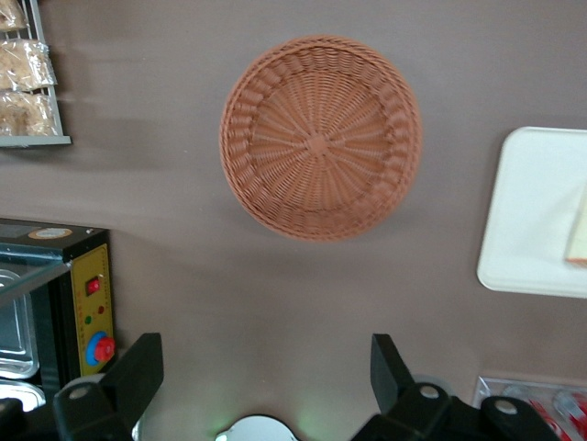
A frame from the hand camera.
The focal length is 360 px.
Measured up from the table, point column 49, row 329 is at 0.131 metres.
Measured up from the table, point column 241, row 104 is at 0.041 metres.
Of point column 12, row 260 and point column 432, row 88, point column 12, row 260 is higher.
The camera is 0.588 metres above the table.
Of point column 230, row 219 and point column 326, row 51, point column 326, row 51 is higher.
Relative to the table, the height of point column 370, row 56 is 0.056 metres.
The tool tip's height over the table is 0.445 metres.
